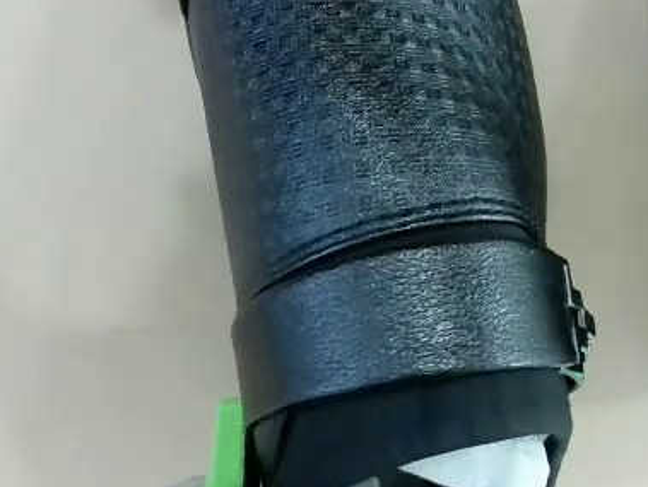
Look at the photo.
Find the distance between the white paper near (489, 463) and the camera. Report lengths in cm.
10.1 cm
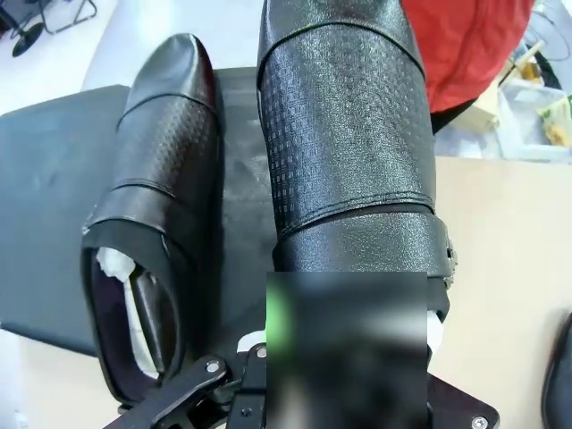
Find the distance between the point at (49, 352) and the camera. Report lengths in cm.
31.1 cm
